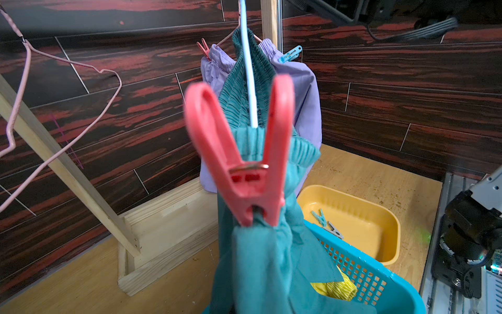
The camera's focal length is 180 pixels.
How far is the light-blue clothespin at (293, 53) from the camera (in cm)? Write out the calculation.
True size ≈ 6.0 cm
Opposite edges: (279, 62), (302, 48)
Size in pixels = √((302 - 279)² + (62 - 48)²) = 27 px
Depth = focal length × true size / size in pixels = 180 × 6.0 / 27 = 40.0 cm
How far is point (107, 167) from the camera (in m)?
0.507
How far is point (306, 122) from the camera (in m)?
0.388
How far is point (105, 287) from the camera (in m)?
0.434
